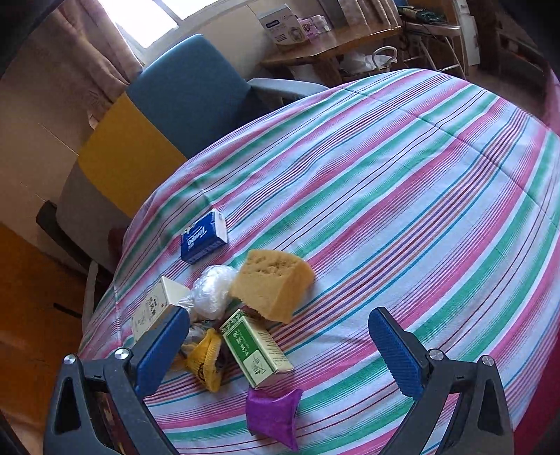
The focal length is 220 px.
- Work out how far the spot at [421, 96] is from the camera's viewpoint. Use cm.
- Roughly 23.8 centimetres.
- Work out how far the spot at [162, 148] is from the camera's viewpoint. Use cm.
- Roughly 71.7 centimetres.
- Work out how far the spot at [205, 277] is from the camera's viewpoint. Use cm.
- Roughly 21.0 centimetres.
- Work out how far the spot at [389, 143] is from the camera's viewpoint. Use cm.
- Roughly 23.2 centimetres.
